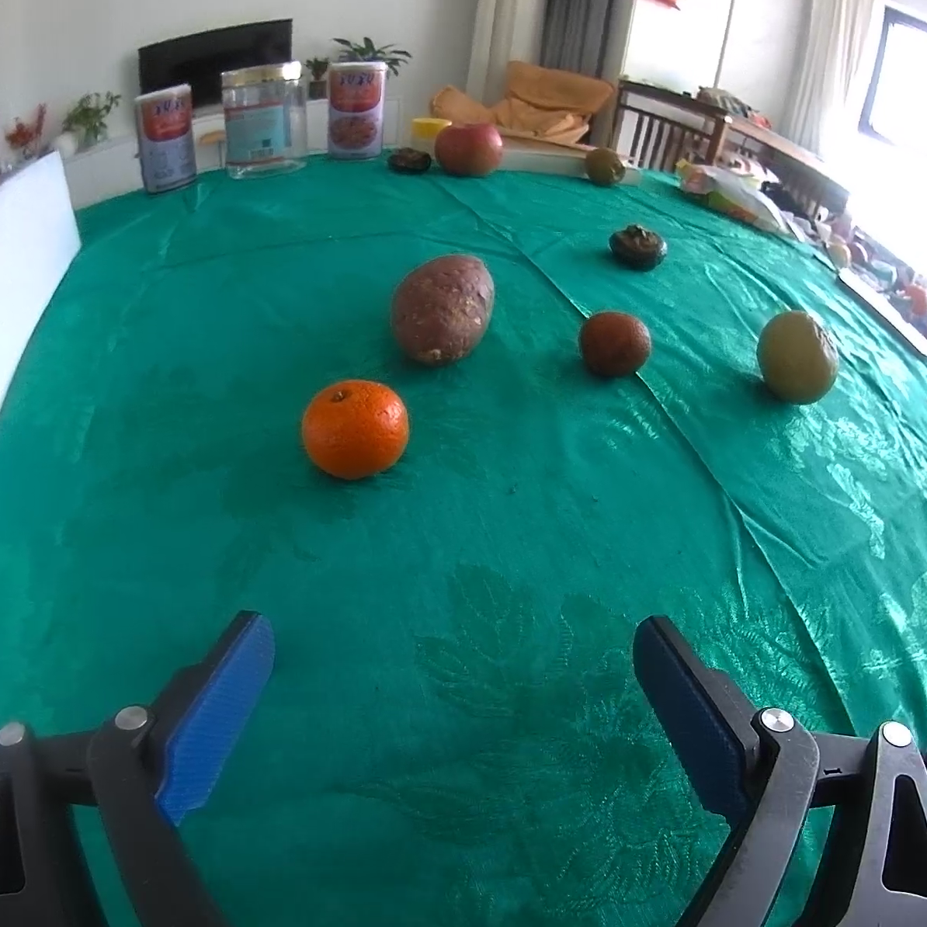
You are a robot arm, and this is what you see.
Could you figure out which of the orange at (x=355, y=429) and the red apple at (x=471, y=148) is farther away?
the red apple
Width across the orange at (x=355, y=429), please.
3.3 cm
